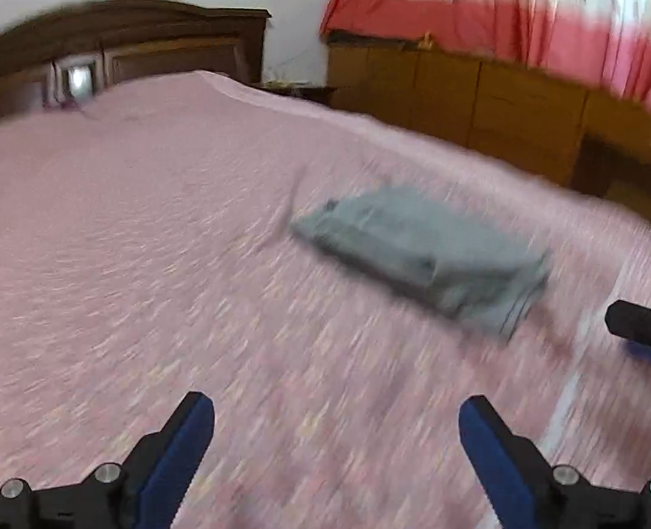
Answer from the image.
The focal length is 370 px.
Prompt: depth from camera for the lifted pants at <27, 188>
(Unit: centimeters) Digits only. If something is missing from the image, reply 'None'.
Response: None

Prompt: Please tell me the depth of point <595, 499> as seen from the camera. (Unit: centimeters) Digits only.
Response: 5.0

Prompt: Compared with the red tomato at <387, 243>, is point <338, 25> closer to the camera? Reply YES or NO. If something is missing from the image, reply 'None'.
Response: None

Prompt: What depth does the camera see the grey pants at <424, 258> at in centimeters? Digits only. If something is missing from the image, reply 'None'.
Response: 28.9

